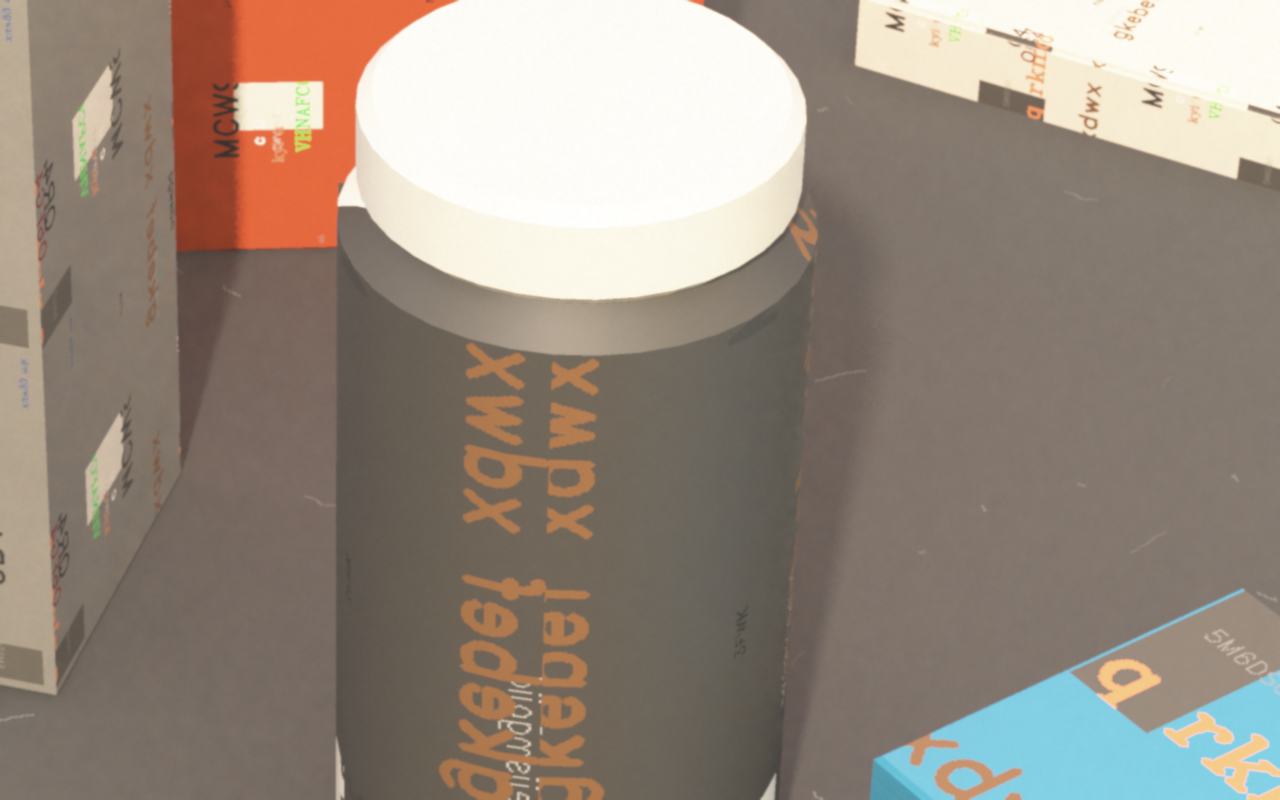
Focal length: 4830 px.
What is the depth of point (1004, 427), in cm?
80.7
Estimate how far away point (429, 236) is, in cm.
62.1
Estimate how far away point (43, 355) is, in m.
0.702
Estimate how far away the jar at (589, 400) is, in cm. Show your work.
Real span ≈ 6.3 cm
Opposite edges: (336, 400), (805, 400)
Span in the image = 805 - 336 = 469 px
Distance = focal length · real span / span in the image = 4830 · 6.3 / 469 = 64.9 cm
